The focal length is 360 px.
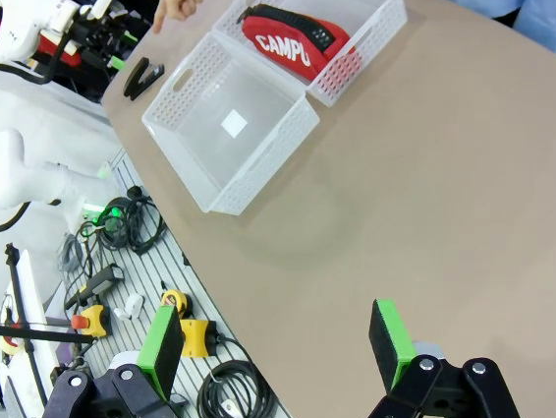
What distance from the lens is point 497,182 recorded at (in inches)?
14.22

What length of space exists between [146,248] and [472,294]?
0.73m

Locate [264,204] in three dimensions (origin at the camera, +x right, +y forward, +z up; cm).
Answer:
(-1.9, 52.6, 0.7)

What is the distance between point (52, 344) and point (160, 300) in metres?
0.47

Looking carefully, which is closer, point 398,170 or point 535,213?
point 535,213

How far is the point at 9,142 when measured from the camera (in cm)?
71.4

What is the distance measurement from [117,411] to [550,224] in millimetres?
422

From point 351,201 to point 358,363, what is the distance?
0.671 feet

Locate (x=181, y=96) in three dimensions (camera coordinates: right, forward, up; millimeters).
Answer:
(-185, 648, 215)

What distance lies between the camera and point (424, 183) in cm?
40.9

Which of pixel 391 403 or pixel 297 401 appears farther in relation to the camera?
pixel 297 401

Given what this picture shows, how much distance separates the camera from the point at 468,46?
0.41 metres

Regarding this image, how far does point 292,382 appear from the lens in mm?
433

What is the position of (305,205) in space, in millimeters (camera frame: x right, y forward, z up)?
(37, 491, 5)

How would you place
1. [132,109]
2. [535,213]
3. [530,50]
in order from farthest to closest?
[132,109]
[530,50]
[535,213]

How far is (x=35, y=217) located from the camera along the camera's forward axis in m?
1.77

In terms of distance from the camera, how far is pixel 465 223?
373 millimetres

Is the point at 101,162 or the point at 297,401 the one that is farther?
the point at 101,162

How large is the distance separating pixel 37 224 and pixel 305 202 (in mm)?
1969

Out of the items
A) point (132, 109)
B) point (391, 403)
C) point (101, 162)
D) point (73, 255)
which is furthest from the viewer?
point (101, 162)

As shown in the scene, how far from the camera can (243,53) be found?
21.54 inches

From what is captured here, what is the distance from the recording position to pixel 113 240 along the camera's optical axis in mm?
889

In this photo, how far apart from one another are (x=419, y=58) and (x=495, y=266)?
29.8cm
